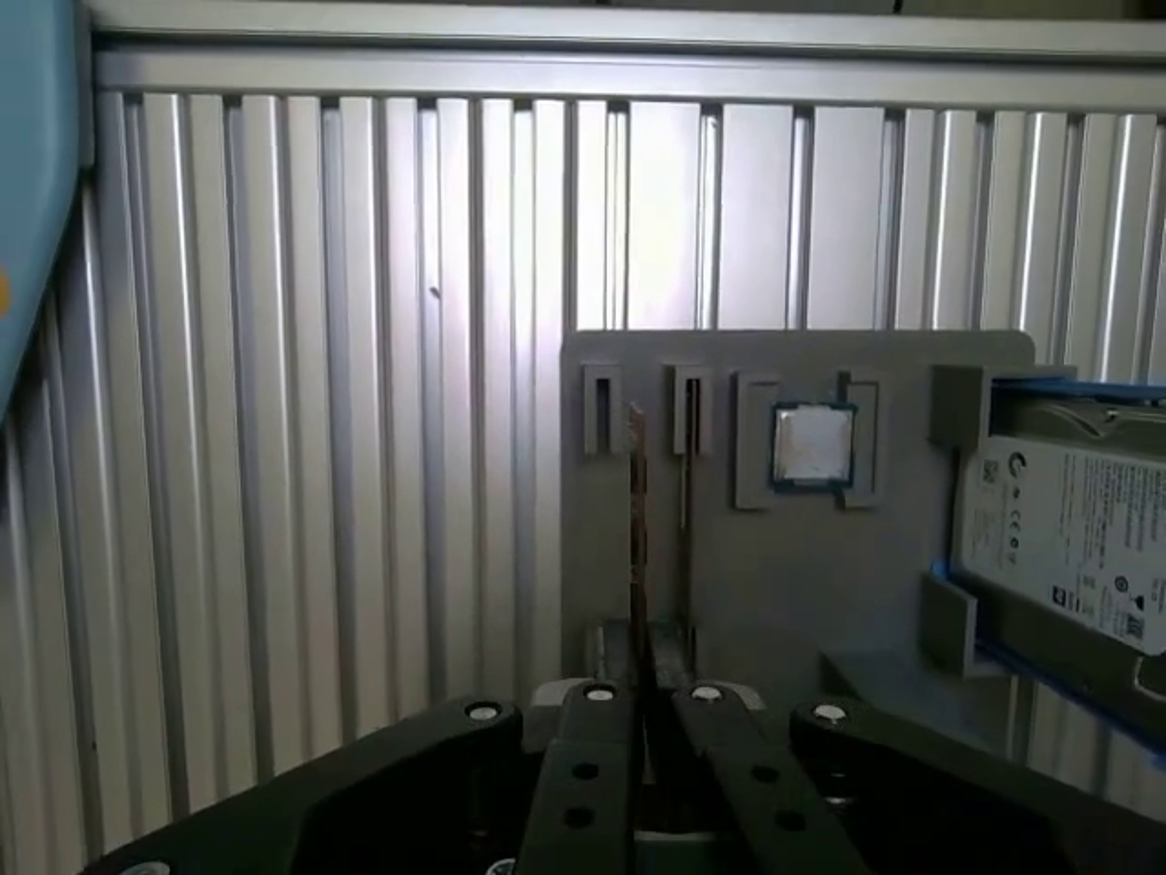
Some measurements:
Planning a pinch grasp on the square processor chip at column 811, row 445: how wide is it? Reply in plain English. About 3.5 centimeters across.
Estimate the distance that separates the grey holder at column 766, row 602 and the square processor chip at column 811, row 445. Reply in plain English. It comes to 7.3 centimeters.
